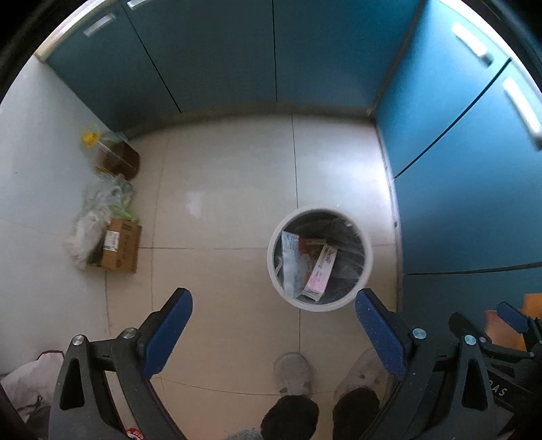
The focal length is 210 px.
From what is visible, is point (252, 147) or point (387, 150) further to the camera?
point (252, 147)

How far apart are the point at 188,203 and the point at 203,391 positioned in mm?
772

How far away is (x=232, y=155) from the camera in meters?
0.785

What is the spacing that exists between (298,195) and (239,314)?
475 millimetres

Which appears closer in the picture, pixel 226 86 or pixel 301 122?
pixel 226 86

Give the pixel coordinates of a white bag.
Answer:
(30, 378)

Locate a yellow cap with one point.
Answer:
(91,137)

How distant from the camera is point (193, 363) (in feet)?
2.102

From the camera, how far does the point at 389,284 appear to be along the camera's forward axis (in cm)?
66.5

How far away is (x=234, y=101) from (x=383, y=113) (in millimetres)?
587

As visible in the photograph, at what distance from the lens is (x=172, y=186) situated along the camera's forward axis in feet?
2.540

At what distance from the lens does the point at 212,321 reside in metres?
0.671

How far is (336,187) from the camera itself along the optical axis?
74.1 cm

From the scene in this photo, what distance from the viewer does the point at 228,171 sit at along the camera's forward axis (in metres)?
0.772

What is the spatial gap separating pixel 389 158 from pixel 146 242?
1.007m

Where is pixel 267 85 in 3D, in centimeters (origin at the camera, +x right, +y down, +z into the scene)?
(-1.7, -52.7, 61.4)

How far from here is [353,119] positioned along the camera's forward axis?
2.594 feet

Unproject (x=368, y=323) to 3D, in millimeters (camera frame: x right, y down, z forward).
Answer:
(50, 49, 92)

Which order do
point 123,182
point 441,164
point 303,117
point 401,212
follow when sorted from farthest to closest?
point 303,117
point 123,182
point 401,212
point 441,164

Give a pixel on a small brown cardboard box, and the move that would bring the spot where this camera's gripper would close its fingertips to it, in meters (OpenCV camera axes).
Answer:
(120, 245), offset (-0.562, 0.020, 0.486)
